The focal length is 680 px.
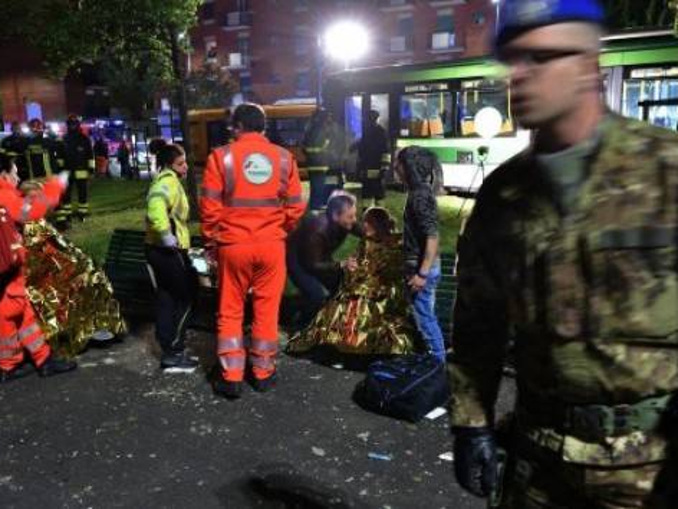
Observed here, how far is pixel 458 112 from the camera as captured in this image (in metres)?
16.0

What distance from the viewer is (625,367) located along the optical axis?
1.73m

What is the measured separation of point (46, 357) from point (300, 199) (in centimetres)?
254

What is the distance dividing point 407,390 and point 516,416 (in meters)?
2.59

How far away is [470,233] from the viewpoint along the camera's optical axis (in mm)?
2104

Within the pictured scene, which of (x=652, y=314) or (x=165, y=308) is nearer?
(x=652, y=314)

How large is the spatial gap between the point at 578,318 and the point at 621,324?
0.10 metres

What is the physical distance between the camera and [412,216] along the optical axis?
4.83 m

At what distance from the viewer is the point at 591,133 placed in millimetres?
1811

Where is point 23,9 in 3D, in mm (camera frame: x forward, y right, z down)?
(19583, -9267, -7200)

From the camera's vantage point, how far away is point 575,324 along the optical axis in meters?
1.79

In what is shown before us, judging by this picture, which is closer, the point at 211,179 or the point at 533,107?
the point at 533,107

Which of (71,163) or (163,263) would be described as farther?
(71,163)

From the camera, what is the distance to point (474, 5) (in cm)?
4214

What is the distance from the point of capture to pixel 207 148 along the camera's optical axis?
91.5 ft

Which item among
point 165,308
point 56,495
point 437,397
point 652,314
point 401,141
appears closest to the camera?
point 652,314

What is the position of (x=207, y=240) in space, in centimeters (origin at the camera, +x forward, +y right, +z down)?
(524, -102, -11)

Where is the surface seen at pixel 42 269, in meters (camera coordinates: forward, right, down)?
(5.79, -2.57, 0.13)

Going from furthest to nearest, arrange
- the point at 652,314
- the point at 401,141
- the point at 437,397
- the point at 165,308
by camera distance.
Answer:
the point at 401,141 > the point at 165,308 > the point at 437,397 > the point at 652,314

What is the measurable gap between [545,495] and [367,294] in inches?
145

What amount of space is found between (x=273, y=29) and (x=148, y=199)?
49.3m

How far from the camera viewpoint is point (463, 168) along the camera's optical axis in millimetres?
16101

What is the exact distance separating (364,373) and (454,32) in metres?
41.3
